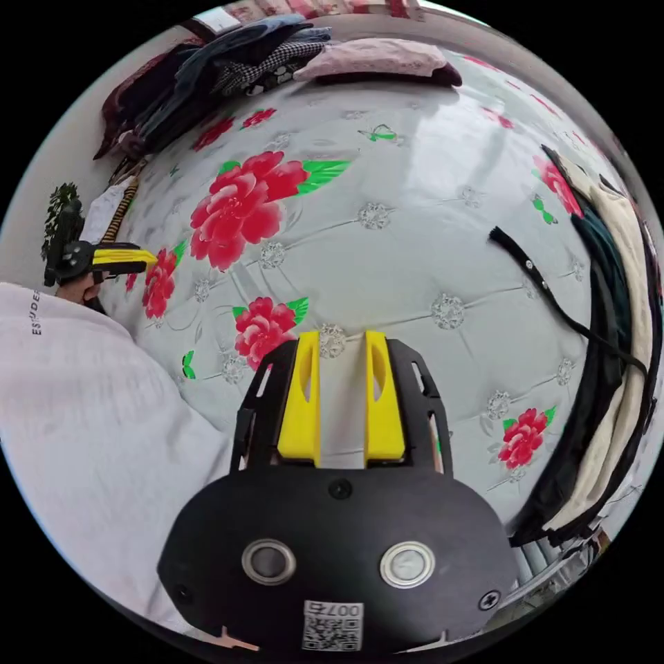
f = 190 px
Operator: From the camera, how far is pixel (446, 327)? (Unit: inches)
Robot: 6.5 in
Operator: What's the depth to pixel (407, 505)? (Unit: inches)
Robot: 1.5 in
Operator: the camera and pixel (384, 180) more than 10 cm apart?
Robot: Yes
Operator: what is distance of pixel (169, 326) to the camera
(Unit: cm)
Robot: 22.4 cm
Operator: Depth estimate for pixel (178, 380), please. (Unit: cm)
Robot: 21.8 cm
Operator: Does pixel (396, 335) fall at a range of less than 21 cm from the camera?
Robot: Yes
